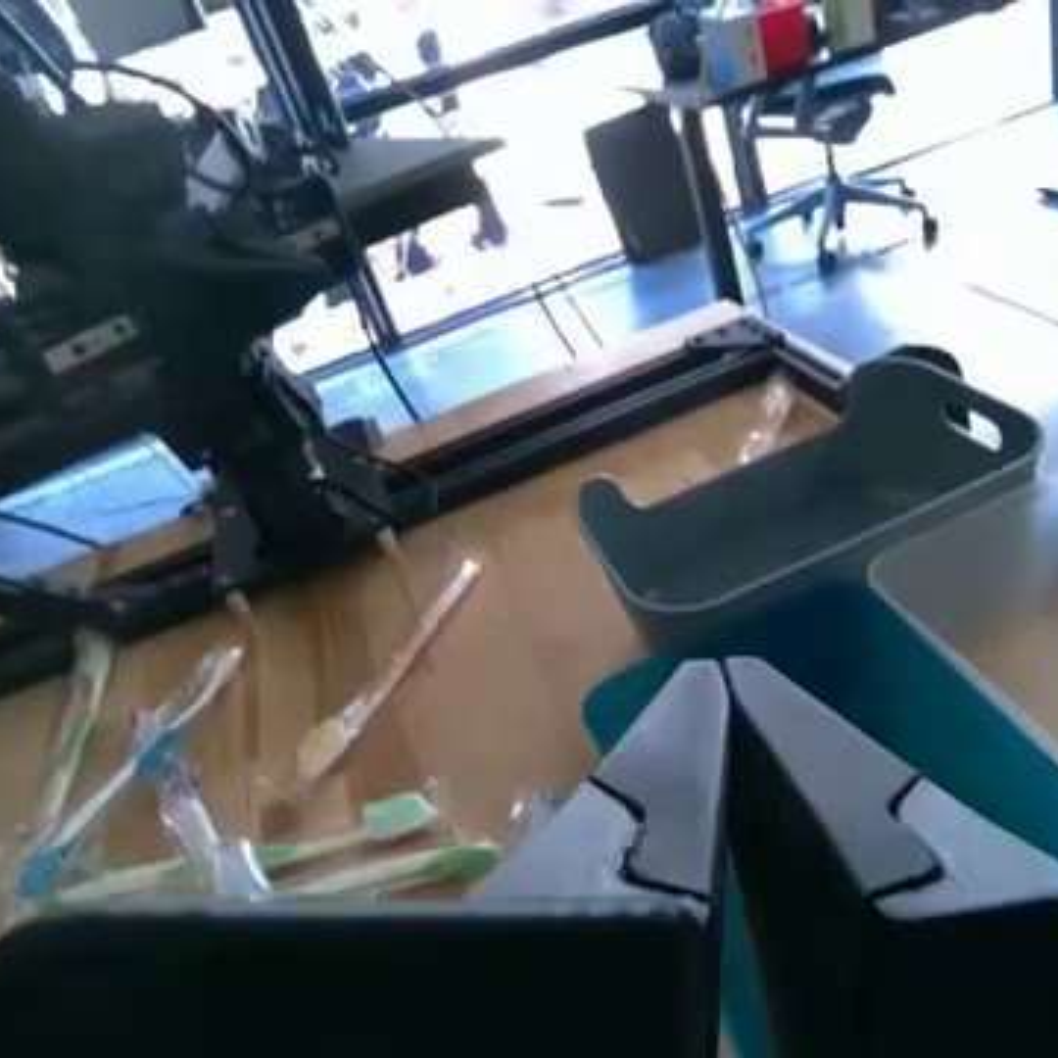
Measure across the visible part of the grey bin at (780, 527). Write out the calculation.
Physical size ≈ 21.3 cm
Edges: (610, 577), (1008, 408)
Size in the image = √((1008 - 610)² + (577 - 408)²) = 432 px
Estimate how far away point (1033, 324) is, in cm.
262.4
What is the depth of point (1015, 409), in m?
0.44
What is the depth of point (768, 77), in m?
2.21
